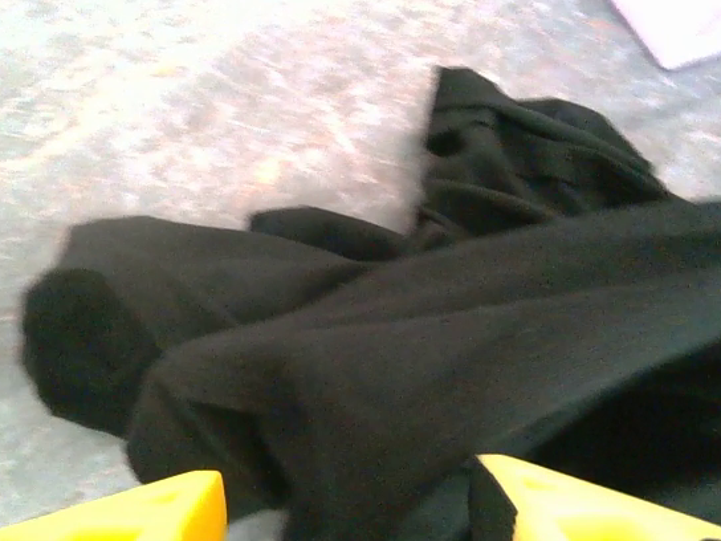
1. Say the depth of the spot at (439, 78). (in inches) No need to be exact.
approximately 14 inches
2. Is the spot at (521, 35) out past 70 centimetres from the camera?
no
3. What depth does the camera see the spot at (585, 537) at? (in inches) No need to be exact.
approximately 3 inches
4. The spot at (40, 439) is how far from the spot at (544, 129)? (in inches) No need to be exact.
approximately 14 inches
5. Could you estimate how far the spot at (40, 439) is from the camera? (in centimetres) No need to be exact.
approximately 24 centimetres
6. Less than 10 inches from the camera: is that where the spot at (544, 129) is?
no
